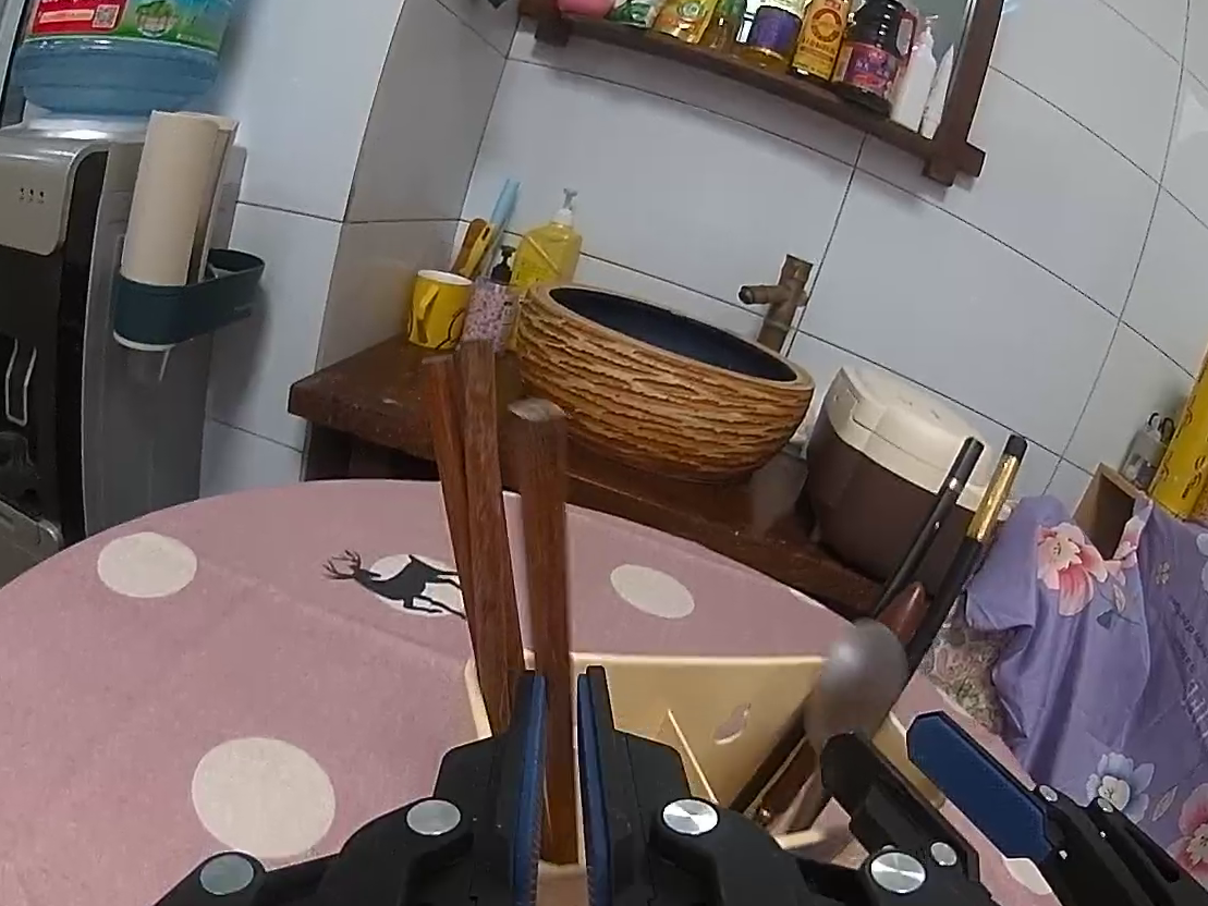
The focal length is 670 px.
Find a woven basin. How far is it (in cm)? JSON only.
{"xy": [659, 389], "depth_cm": 66.9}
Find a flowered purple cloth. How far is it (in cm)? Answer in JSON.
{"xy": [1107, 660], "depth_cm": 62.5}
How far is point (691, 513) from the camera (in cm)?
68.5
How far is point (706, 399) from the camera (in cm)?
66.9
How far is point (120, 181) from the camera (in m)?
0.471
